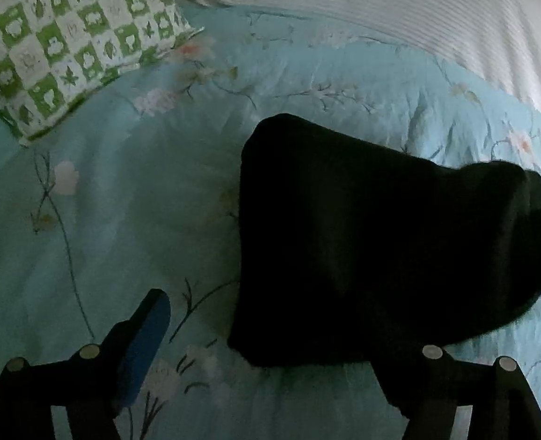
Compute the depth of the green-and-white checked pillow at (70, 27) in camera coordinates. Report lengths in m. Around 0.237 metres.
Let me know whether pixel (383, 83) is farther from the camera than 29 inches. Nope.
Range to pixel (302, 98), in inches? Around 13.2 inches.
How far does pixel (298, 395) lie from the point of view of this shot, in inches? Around 5.9 inches.
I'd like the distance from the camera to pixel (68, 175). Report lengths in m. Around 0.215 metres.
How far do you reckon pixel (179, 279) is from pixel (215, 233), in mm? Around 45 millimetres.
